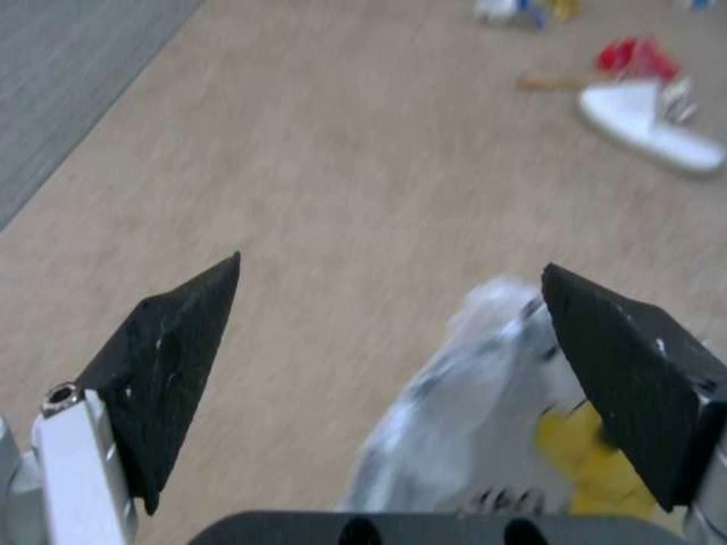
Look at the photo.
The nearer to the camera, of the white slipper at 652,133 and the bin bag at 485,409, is the bin bag.
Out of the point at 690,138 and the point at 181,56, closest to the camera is the point at 690,138.
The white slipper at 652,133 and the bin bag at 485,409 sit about 75.8 centimetres from each other.
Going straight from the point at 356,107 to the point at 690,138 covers 64.5 centimetres.
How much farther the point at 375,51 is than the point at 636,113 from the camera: 19.5 centimetres.
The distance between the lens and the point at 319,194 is 65.1 centimetres.
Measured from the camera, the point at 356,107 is 79.6 centimetres away.
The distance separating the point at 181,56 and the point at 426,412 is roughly 100.0 centimetres.
